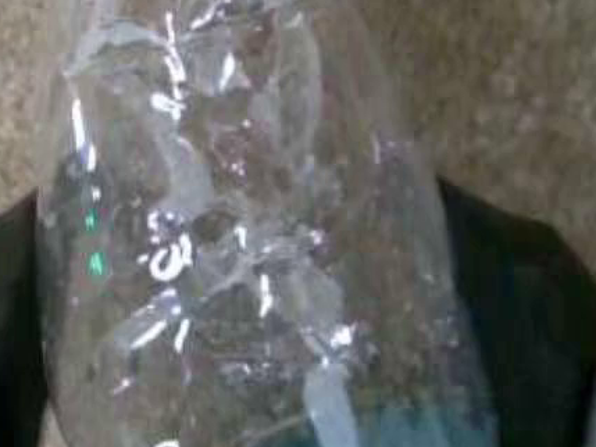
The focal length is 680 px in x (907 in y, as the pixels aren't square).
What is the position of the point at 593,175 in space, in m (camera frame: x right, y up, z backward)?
(0.053, 0.007, -0.136)

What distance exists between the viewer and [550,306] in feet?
0.315

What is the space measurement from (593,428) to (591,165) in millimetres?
57

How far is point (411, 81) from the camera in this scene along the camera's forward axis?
0.134 m

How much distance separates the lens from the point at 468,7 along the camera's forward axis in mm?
133

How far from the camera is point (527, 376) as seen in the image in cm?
9.7

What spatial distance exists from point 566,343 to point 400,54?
2.22 inches

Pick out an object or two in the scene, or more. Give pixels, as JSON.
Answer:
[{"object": "clear plastic bottle", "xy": [236, 246]}]

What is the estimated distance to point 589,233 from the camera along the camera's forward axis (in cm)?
13.6

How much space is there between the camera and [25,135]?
0.425 ft

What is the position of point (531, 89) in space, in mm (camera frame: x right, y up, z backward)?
(42, 19, -135)

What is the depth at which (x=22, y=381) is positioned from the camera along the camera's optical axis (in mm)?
90

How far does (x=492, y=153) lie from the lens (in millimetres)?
135
